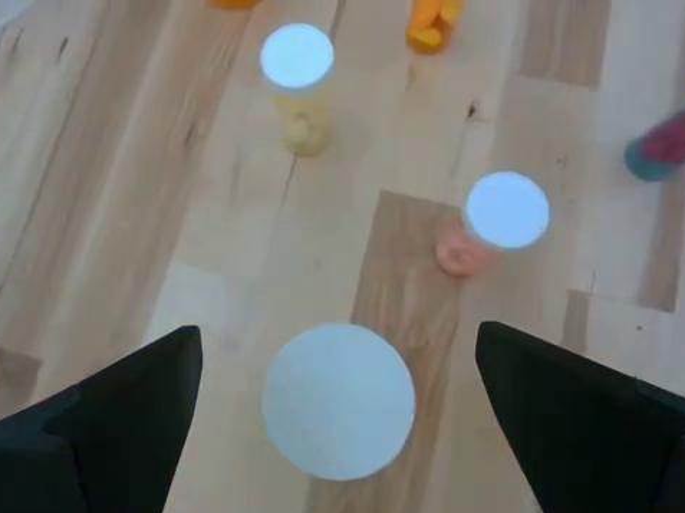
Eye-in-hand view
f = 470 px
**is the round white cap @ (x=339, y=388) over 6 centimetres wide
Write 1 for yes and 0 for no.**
0

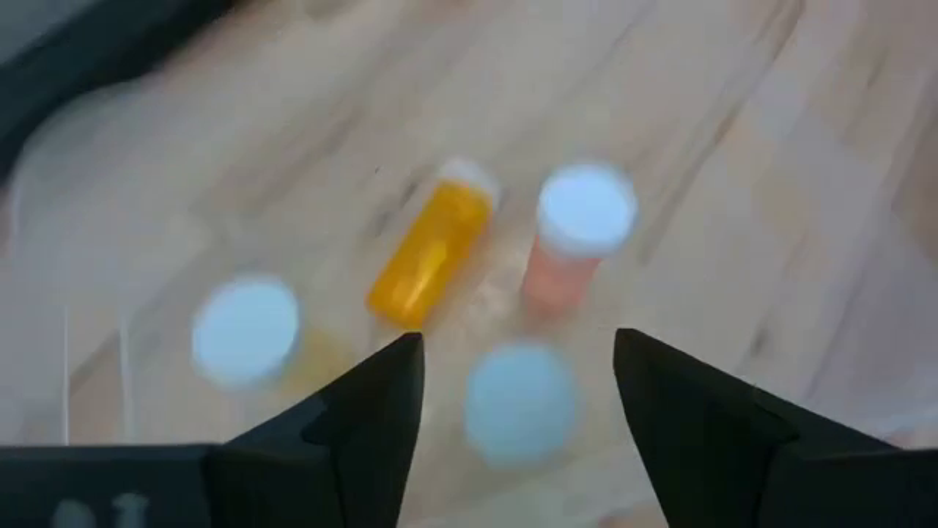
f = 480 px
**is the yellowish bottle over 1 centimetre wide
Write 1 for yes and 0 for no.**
1

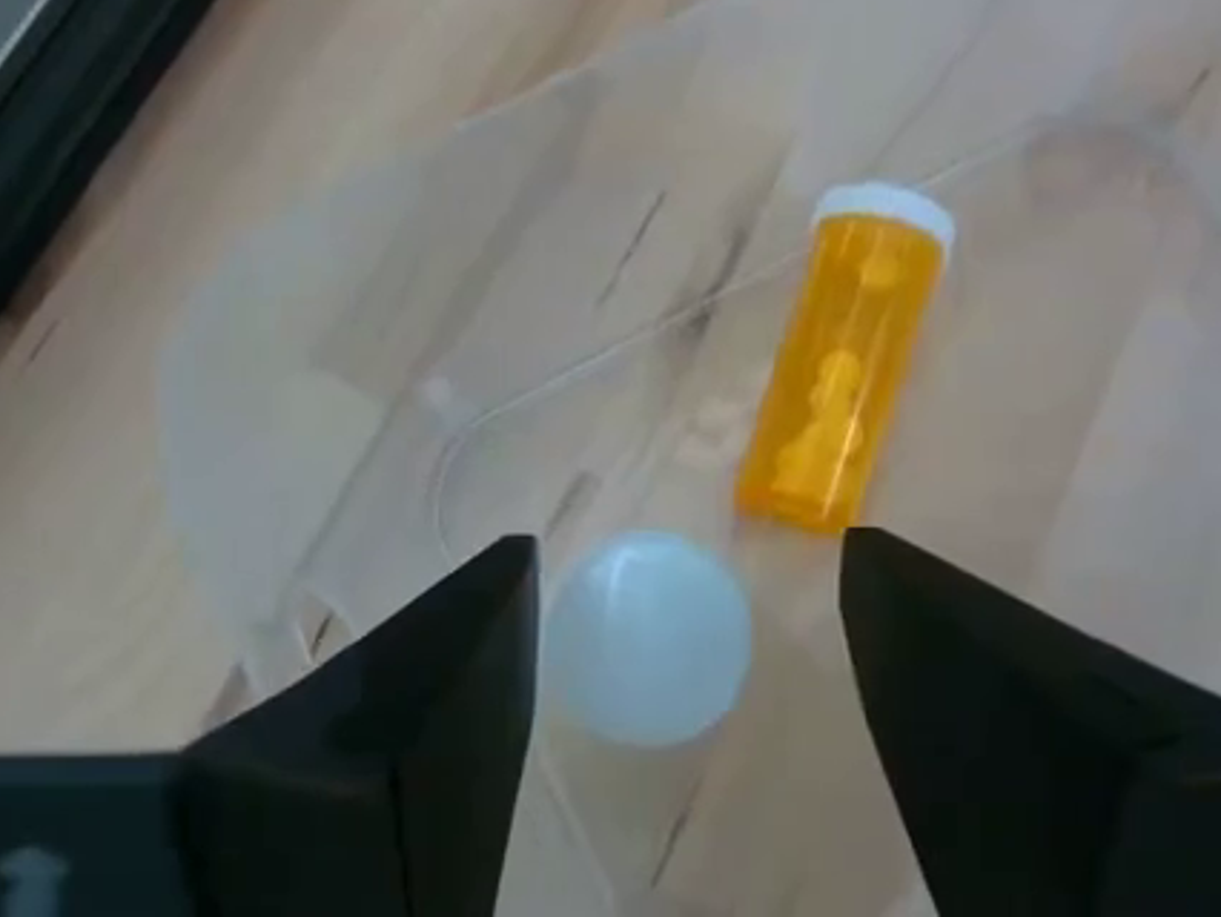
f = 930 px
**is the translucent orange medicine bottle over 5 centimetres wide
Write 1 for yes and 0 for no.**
0

